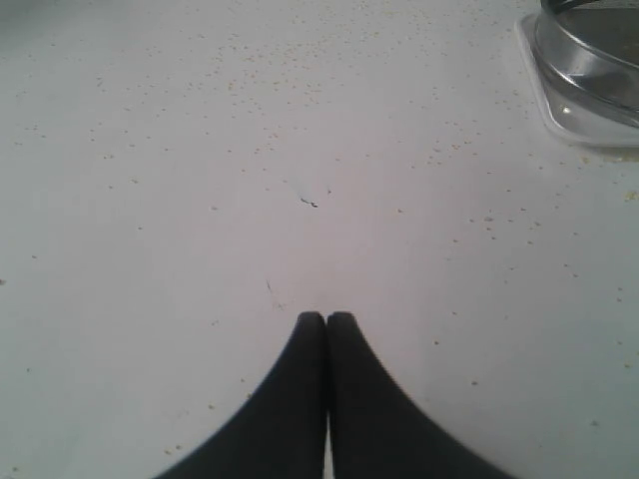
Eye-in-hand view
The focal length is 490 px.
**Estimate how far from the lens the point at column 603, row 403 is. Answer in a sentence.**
The range from the camera to the point at column 603, row 403 is 22.2 centimeters.

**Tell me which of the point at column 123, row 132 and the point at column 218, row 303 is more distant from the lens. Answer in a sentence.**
Between the point at column 123, row 132 and the point at column 218, row 303, the one lying at greater depth is the point at column 123, row 132.

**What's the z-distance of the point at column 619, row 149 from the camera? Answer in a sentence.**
Relative to the camera, the point at column 619, row 149 sits at a depth of 33.6 centimeters.

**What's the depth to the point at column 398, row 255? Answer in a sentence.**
Looking through the camera, the point at column 398, row 255 is about 28.7 centimeters away.

